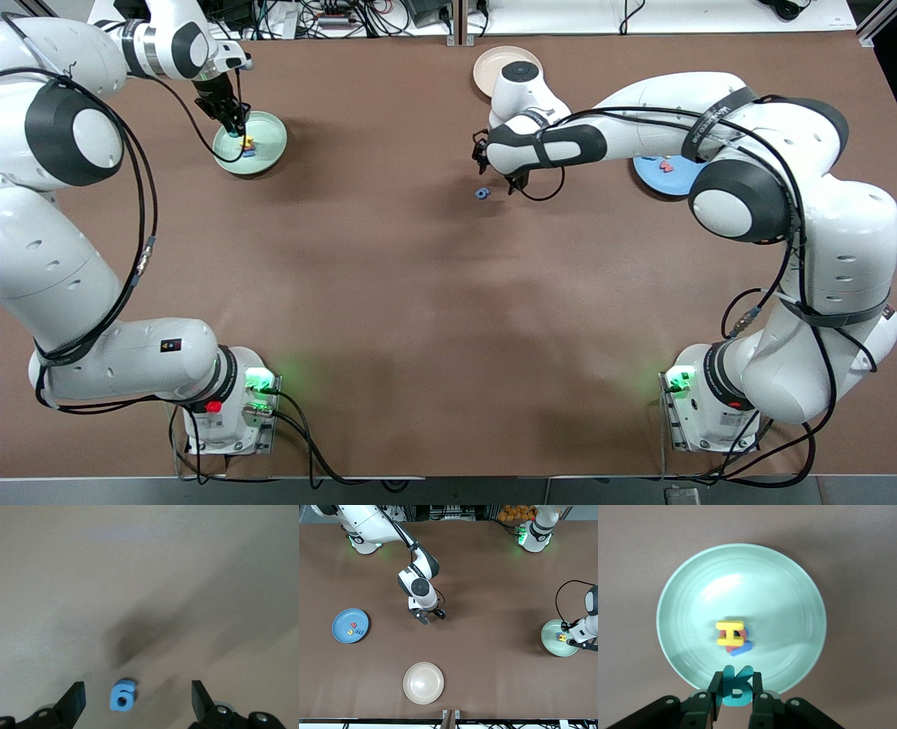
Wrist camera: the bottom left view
Question: Give me the width of the small blue letter at column 123, row 695, please. (in mm) Tell me briefly.
Answer: 24 mm, roughly.

Question: What depth would a depth sensor at the camera report for the small blue letter at column 123, row 695 in mm? Tell me briefly.
Answer: Approximately 184 mm.

Question: Tell me the actual length of the small blue letter at column 123, row 695. (in mm) Tell me briefly.
Answer: around 34 mm

